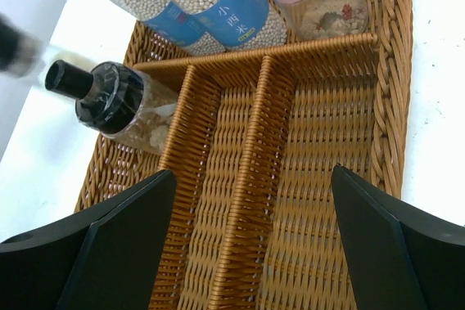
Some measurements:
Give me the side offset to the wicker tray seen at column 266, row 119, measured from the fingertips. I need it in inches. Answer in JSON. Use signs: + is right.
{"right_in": 0.3}
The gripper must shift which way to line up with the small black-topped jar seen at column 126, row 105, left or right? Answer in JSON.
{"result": "left"}
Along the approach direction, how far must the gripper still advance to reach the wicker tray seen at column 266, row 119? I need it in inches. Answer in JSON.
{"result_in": 3.5}
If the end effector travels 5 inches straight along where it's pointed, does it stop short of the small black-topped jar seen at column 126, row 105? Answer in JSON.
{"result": false}
